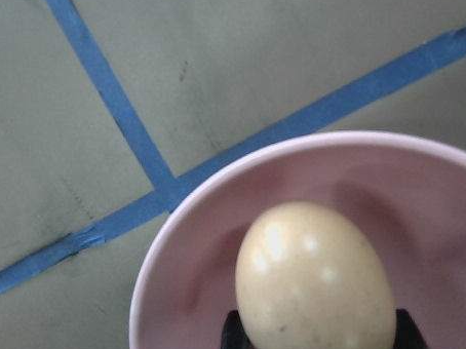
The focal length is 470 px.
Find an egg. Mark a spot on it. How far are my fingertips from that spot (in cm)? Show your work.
Where the fingertips would meet: pixel (316, 338), depth ≈ 16.0 cm
Egg: pixel (314, 295), depth ≈ 13.6 cm
Forward = object depth - fingertip depth = 13.6 - 16.0 = -2.4 cm
Right of the fingertips ≈ -0.2 cm
Down from the fingertips ≈ -2.1 cm
Straight-line distance = √(forward² + right² + down²) = √((-2.4)² + (-0.2)² + (-2.1)²) = 3.2 cm
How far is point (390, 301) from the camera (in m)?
0.147
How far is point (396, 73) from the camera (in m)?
0.165
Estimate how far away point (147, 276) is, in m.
0.137
